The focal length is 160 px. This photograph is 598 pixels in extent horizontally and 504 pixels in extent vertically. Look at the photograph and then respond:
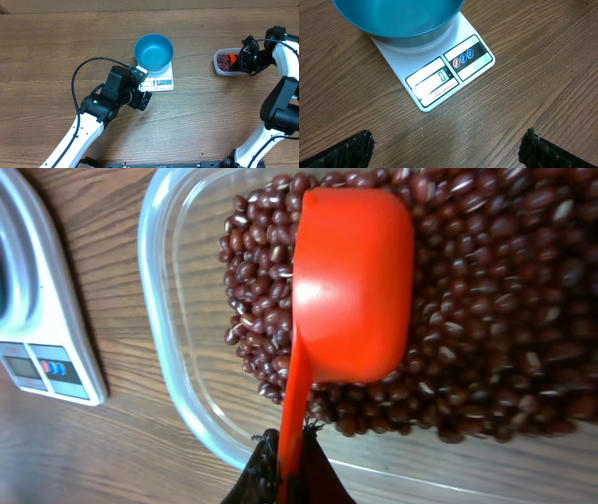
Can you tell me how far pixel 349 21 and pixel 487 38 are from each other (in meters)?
0.218

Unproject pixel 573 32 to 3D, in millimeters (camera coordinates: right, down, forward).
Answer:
(249, -102, 306)

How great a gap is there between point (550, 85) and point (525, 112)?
72mm

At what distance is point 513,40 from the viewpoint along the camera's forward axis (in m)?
0.293

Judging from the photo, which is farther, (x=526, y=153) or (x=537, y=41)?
(x=537, y=41)

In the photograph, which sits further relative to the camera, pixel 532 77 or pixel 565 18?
pixel 565 18

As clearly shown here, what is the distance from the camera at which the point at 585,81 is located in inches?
11.14

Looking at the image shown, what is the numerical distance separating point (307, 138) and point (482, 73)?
0.292 meters

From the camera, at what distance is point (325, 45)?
0.882 feet

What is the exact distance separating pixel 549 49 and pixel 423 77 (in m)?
0.243

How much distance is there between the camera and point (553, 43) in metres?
0.297

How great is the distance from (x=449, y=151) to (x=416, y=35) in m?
0.175

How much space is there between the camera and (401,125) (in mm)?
245

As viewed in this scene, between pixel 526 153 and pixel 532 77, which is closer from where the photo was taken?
pixel 526 153

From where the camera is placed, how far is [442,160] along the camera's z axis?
237mm

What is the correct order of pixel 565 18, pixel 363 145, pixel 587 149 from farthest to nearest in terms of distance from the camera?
pixel 565 18, pixel 587 149, pixel 363 145

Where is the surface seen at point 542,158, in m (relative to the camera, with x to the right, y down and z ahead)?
(0.047, 0.038, 0.077)

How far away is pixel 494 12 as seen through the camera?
305 millimetres

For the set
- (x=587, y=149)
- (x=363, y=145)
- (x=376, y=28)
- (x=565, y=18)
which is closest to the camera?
(x=363, y=145)

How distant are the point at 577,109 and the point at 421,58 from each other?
0.284 metres

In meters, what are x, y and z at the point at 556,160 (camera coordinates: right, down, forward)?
(0.048, 0.034, 0.067)

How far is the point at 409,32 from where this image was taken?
242 mm

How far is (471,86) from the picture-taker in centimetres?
26.7
